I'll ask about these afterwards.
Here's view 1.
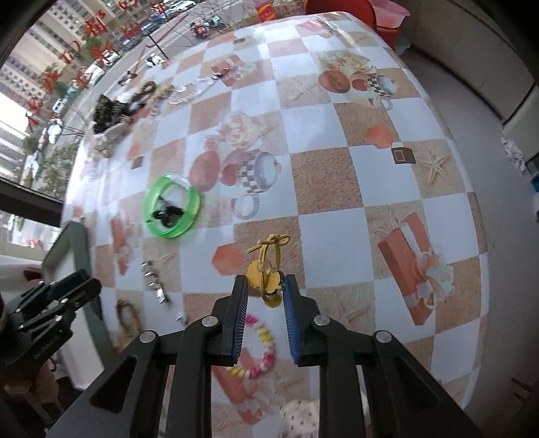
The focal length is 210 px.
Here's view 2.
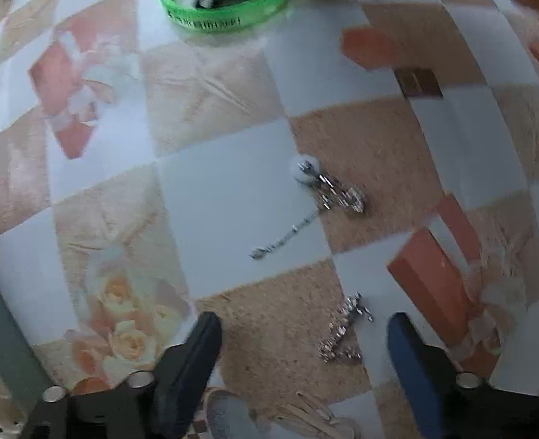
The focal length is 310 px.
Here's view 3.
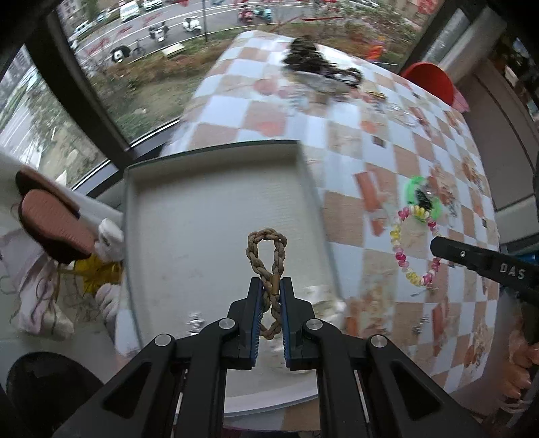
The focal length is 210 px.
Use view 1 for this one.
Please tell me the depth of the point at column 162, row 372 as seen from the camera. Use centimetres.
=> Estimated at 5.4 centimetres.
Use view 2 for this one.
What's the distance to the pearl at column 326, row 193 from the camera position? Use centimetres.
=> The depth is 13.6 centimetres.
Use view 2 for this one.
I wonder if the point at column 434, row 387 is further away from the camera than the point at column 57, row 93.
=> Nope
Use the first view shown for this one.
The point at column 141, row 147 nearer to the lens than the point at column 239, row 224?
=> Nope
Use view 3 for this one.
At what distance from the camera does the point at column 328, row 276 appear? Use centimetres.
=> Its depth is about 21.1 centimetres.
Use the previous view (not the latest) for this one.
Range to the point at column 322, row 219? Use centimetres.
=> 13.5 centimetres.
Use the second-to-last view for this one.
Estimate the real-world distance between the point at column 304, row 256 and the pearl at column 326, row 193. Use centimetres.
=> roughly 2.9 centimetres
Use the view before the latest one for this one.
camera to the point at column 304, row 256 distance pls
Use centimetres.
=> Looks like 13.3 centimetres.
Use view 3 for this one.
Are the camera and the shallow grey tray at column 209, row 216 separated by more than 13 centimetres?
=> Yep
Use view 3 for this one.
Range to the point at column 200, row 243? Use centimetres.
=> Somewhere near 21.7 centimetres.
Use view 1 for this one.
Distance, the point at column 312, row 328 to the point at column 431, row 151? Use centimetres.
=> The distance is about 22.0 centimetres.
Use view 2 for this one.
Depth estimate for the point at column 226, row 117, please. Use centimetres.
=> It's 14.0 centimetres away.
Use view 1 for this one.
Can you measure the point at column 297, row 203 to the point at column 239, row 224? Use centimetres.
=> Close to 5.8 centimetres.
